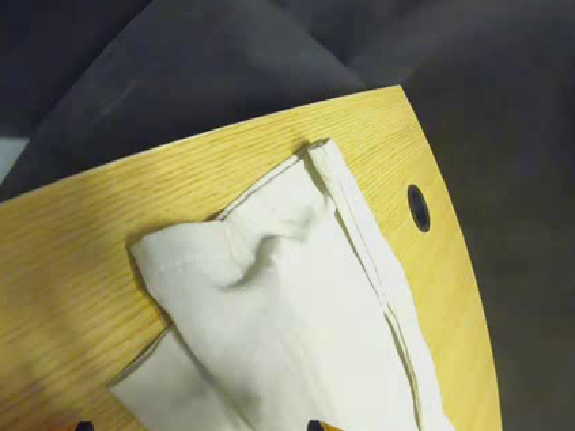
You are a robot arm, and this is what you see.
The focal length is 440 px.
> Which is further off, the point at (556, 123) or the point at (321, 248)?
The point at (556, 123).
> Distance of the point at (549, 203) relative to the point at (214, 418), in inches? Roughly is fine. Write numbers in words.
Nineteen inches.
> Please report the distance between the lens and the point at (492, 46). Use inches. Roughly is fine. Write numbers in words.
Seventeen inches.
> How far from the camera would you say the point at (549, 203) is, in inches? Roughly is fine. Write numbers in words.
Nineteen inches.
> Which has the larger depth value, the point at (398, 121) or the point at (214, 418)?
The point at (398, 121).
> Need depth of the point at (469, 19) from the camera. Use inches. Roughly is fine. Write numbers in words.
Seventeen inches.
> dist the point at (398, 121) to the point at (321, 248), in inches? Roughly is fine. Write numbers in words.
Eleven inches.
